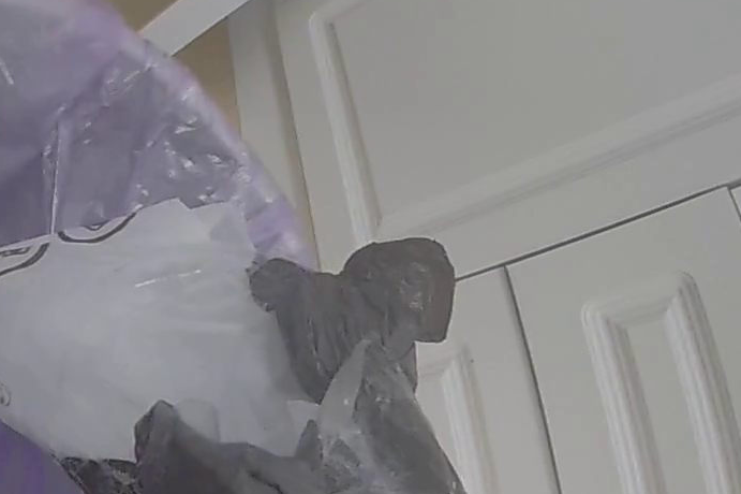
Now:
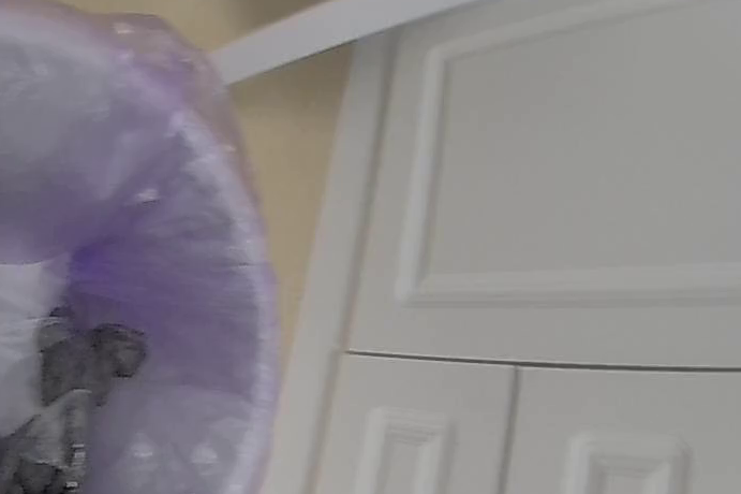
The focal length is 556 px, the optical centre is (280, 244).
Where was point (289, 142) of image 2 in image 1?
hidden
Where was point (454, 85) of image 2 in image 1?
[342, 41]
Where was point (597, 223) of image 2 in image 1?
[525, 114]
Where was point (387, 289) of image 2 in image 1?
[346, 246]
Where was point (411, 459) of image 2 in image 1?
[432, 395]
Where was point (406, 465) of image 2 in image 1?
[430, 402]
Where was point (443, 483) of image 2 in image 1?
[473, 404]
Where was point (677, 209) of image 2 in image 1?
[592, 77]
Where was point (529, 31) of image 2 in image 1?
out of view
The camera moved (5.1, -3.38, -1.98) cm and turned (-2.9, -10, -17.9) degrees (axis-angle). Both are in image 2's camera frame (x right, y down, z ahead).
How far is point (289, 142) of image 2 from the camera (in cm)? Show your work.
Match in image 1: hidden, so can't triangulate
Estimated depth ~ 63.3 cm
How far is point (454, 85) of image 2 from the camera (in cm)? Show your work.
Match in image 1: (342, 41)
Lens distortion: too large to triangulate
Estimated depth ~ 57.7 cm
